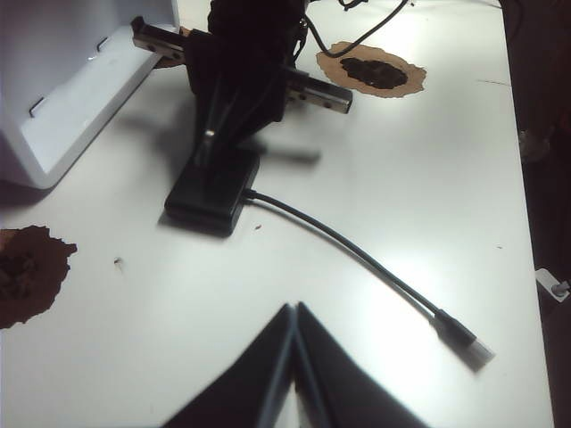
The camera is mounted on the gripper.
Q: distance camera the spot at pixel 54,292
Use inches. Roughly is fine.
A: The spot at pixel 54,292 sits about 11 inches away.
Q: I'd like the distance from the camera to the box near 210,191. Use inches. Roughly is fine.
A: Maybe 11 inches.
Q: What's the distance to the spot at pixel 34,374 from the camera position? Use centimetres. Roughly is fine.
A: About 24 centimetres from the camera.
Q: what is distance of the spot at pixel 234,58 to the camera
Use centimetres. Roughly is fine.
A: The spot at pixel 234,58 sits about 28 centimetres away.
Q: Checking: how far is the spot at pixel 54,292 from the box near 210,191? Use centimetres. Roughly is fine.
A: That's roughly 12 centimetres.
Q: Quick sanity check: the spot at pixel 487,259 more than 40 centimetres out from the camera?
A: no
